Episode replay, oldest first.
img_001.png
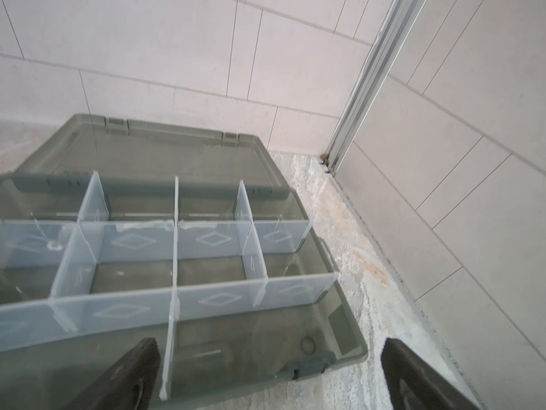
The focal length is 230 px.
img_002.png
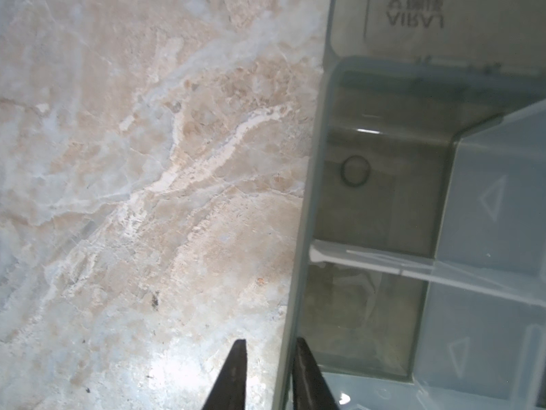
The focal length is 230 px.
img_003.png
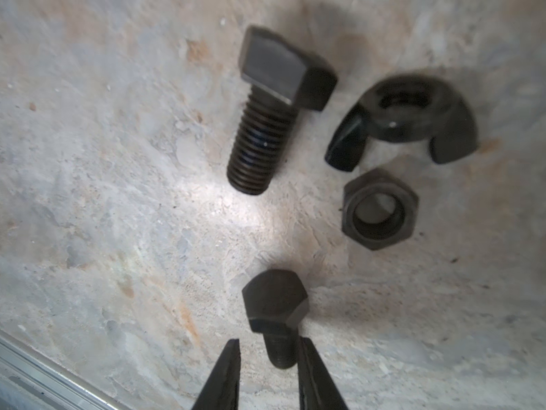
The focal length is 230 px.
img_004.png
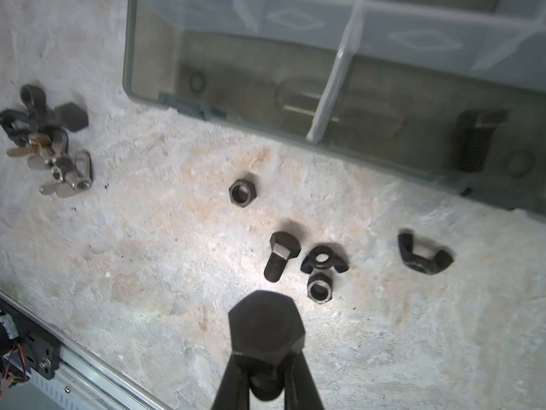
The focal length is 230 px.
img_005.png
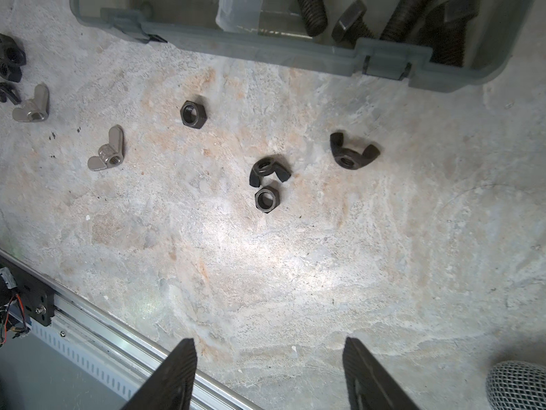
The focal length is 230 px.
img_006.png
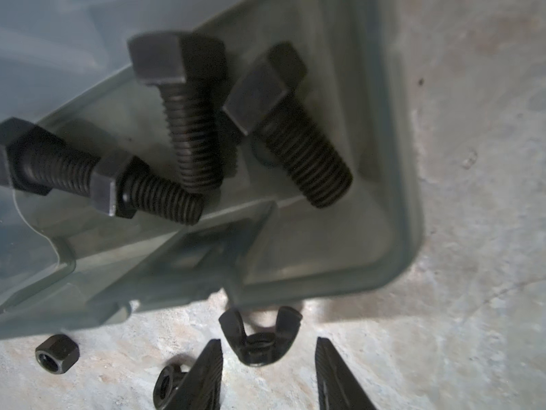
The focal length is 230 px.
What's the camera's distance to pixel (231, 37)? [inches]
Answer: 3.0
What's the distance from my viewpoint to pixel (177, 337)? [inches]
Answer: 4.9
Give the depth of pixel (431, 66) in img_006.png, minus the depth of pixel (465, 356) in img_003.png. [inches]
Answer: -0.8
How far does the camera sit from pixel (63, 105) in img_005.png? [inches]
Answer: 10.9
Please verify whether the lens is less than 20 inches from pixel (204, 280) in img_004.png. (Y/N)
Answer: Y
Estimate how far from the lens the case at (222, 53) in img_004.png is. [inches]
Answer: 7.7
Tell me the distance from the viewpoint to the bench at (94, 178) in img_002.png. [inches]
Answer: 5.5
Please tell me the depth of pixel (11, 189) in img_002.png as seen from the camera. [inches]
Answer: 5.6
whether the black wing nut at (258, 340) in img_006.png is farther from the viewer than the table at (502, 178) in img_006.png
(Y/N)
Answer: Y
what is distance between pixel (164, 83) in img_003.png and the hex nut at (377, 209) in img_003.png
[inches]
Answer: 3.4
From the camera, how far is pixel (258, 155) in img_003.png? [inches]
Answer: 2.7
